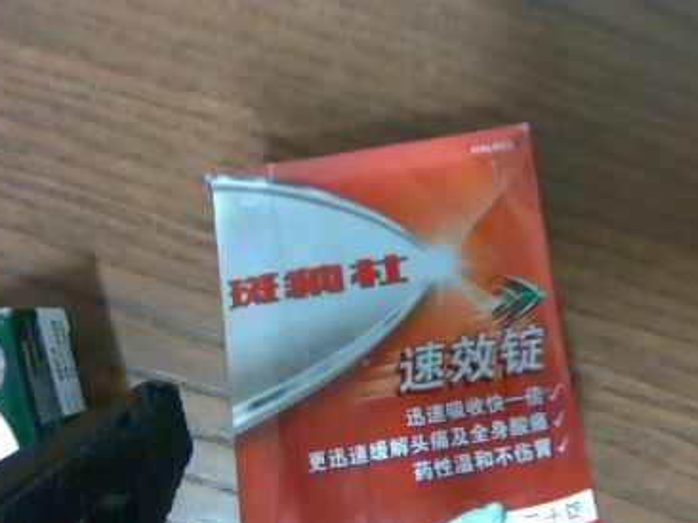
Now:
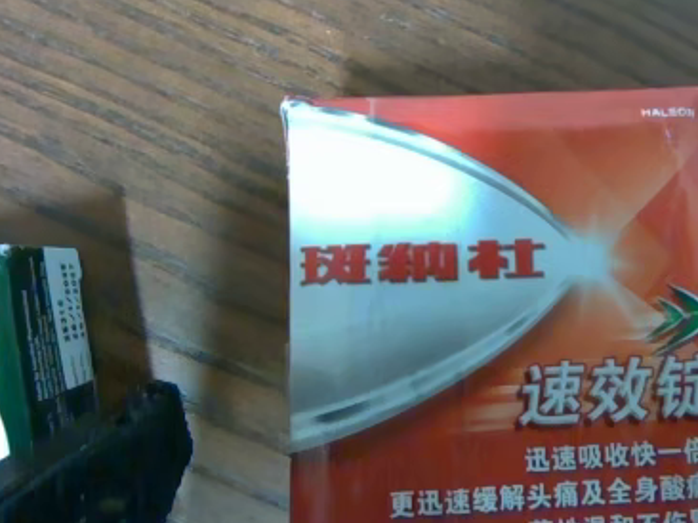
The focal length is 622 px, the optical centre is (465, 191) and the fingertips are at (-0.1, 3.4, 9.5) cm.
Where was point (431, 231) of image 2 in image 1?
[321, 257]
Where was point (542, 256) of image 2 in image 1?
[405, 266]
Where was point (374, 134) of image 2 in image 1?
[274, 191]
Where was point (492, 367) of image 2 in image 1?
[375, 352]
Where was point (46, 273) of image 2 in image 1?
[40, 328]
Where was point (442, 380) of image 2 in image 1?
[339, 366]
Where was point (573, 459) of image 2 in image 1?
[442, 413]
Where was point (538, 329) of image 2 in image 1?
[407, 320]
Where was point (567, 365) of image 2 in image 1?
[431, 344]
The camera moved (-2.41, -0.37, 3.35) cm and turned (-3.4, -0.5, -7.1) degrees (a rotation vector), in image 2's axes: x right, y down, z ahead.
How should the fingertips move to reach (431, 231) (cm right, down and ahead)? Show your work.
Same point in image 1: (321, 257)
Lens distortion: small
Corrected for the turn = (321, 257) rotated by (3.4, 0.5, 7.1) degrees = (322, 202)
Disparity in x = 322 - 431 = -109 px
Pixels from centre = 322 - 465 = -143 px
Depth = (focal length * move right - pixels from centre * move ahead) / disparity = (622 * (-2.41) - (-143) * 3.35) / (-109) = (-1499.02 - (-479.05)) / (-109) = -1019.97 / (-109) = 9.4 cm
Right of the camera = (x - centre x) * depth / focal length = (431 - 465) * 9.4 / 622 = -0.5 cm
Down from the camera = (y - centre y) * depth / focal length = (231 - 191) * 9.4 / 622 = 0.6 cm
From the fingertips = (right, down, depth) - fingertips = (-0.5, 0.6, 9.4) - (-0.1, 3.4, 9.5) = (-0.4, -2.8, -0.1) cm
Would closing now pinch that exact spot? no
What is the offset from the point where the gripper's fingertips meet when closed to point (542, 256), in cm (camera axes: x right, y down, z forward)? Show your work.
Same point in image 1: (405, 266)
Lens distortion: small
Corrected for the turn = (405, 266) rotated by (3.4, 0.5, 7.1) degrees = (404, 221)
Disparity in x = 404 - 542 = -138 px
Pixels from centre = 404 - 465 = -61 px
Depth = (focal length * move right - pixels from centre * move ahead) / disparity = (622 * (-2.41) - (-61) * 3.35) / (-138) = (-1499.02 - (-204.35)) / (-138) = -1294.67 / (-138) = 9.4 cm
Right of the camera = (x - centre x) * depth / focal length = (542 - 465) * 9.4 / 622 = 1.2 cm
Down from the camera = (y - centre y) * depth / focal length = (256 - 191) * 9.4 / 622 = 1.0 cm
From the fingertips = (right, down, depth) - fingertips = (1.2, 1.0, 9.4) - (-0.1, 3.4, 9.5) = (1.3, -2.4, -0.1) cm
Would closing now pinch that exact spot? no
